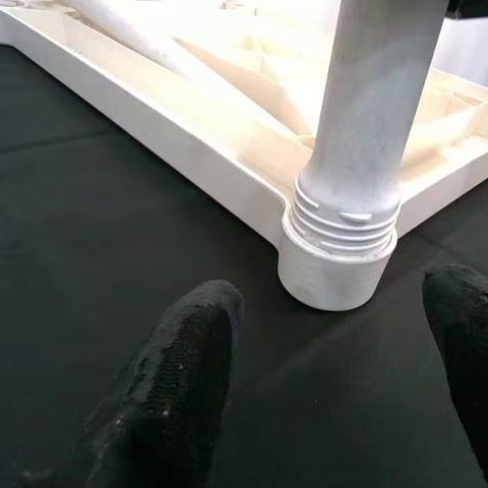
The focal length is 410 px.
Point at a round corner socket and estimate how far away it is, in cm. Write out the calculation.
Pixel: (324, 280)
Edges: (278, 256), (383, 273)
Size in pixels = sqrt((383 - 278)^2 + (273 - 256)^2) = 106 px
Physical size: about 4.9 cm
Distance = focal length * physical size / size in pixels = 410 * 4.9 / 106 = 19.0 cm
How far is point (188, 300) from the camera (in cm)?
8.1
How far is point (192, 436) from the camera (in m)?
0.07
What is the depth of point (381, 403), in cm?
16.5
